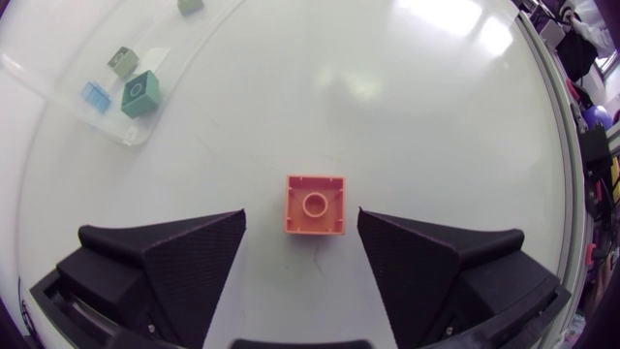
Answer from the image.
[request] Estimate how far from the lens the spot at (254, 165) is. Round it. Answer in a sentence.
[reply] Along the camera's viewing axis, the spot at (254, 165) is 14 centimeters out.
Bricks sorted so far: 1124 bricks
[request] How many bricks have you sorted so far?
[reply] I have sorted 1124 bricks so far.
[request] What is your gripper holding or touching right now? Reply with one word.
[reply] Nothing
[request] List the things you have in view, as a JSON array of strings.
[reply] ["orange-pink brick", "green bricks", "translucent blue brick", "clear plastic container", "white table surface", "black gripper fingers", "background clutter"]
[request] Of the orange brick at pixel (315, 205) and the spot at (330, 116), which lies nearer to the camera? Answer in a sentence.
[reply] Comparing the orange brick at pixel (315, 205) with the spot at (330, 116), the nearer to the camera is the orange brick at pixel (315, 205).
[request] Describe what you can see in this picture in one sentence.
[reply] An orange-pink brick sits on a shiny white surface between two black gripper fingers, with a clear container holding a few green and blue bricks at the upper left and clutter beyond the right edge.
